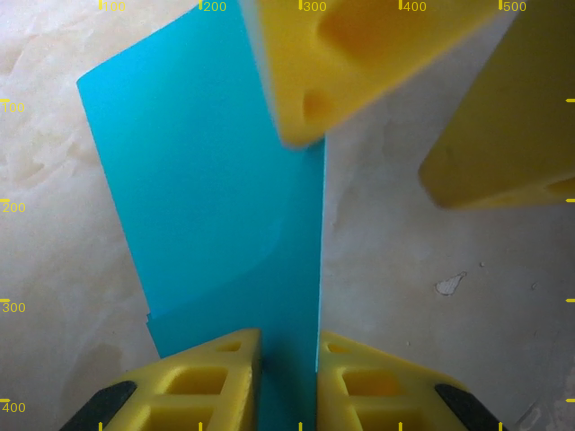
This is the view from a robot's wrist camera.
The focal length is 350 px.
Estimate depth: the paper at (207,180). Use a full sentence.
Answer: Along the camera's viewing axis, the paper at (207,180) is 13.5 cm out.
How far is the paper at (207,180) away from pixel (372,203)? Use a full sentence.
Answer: The paper at (207,180) and pixel (372,203) sit about 6.5 cm from each other.
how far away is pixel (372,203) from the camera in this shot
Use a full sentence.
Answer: In this image, the depth of pixel (372,203) is roughly 14.0 cm.
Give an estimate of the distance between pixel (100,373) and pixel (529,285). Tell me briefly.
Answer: Straight-line distance, pixel (100,373) to pixel (529,285): 15.2 cm.
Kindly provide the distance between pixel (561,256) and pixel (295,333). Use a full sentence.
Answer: The vector from pixel (561,256) to pixel (295,333) has a length of 10.3 cm.
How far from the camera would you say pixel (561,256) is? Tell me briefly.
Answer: The distance between the lens and pixel (561,256) is 12.4 cm.
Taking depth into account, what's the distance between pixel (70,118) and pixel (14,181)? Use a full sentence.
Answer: The actual distance between pixel (70,118) and pixel (14,181) is close to 4.0 cm.
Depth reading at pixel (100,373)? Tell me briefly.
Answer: From the lens, pixel (100,373) is about 12.2 cm away.
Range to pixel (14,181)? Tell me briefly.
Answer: The z-distance from the camera to pixel (14,181) is 16.1 cm.
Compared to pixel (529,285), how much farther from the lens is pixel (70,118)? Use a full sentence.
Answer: The front-to-back separation from pixel (529,285) back to pixel (70,118) is 5.4 cm.
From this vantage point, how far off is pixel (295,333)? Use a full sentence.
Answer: The distance between the camera and pixel (295,333) comes out to 9.0 cm.
